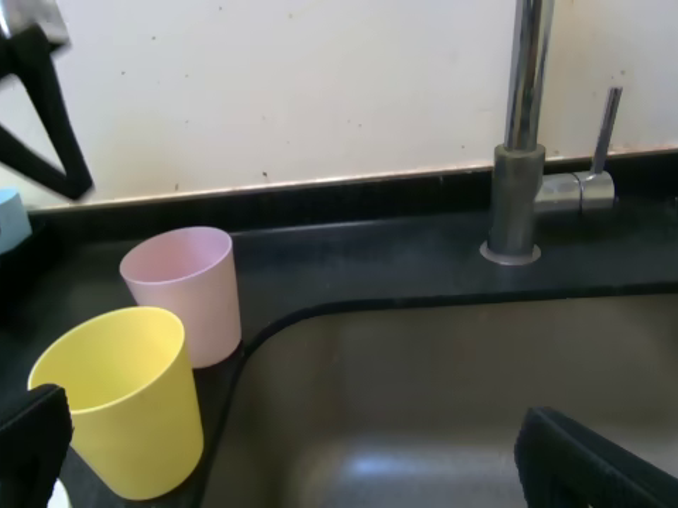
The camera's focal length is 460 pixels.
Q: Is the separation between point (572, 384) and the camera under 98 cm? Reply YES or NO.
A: YES
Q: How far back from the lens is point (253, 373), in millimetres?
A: ~342 mm
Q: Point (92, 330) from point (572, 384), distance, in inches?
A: ~15.3 in
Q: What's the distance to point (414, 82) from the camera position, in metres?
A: ~0.449 m
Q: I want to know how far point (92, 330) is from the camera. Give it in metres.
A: ~0.244 m
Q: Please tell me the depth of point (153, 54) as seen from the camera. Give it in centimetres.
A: ~43.0 cm
